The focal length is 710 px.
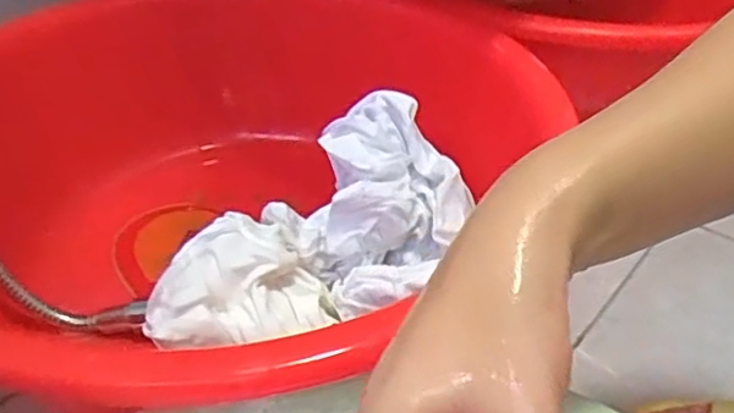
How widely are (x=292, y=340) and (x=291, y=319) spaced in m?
0.075

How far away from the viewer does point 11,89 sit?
2.043 feet

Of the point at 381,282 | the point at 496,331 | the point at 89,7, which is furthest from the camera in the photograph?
the point at 89,7

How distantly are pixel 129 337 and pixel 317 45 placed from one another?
35.5cm

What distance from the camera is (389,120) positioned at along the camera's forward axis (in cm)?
49.4

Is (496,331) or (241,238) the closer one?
(496,331)

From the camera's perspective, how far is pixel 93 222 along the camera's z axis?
69.8 cm

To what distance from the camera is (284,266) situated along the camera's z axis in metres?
0.436

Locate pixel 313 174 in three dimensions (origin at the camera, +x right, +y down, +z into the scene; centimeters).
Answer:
(-5.7, -3.4, 75.1)

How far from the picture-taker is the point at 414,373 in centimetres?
23.0

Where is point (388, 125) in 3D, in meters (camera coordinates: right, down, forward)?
(0.015, -0.057, 0.495)

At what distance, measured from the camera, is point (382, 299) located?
0.444 meters

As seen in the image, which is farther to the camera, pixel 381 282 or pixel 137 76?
pixel 137 76

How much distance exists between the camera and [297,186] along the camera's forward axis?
753mm

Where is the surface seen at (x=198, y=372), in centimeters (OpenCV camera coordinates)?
(-7.9, 7.8, 33.2)

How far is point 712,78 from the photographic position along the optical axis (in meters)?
0.276

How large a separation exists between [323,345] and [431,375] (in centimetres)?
12.6

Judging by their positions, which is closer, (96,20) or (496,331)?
(496,331)

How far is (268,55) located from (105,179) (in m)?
0.205

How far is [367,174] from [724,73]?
0.248m

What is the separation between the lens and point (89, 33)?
63.9 cm

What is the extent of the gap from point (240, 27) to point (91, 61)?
0.477ft

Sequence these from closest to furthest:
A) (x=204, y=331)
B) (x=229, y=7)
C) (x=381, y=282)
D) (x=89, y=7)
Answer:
(x=204, y=331) → (x=381, y=282) → (x=89, y=7) → (x=229, y=7)
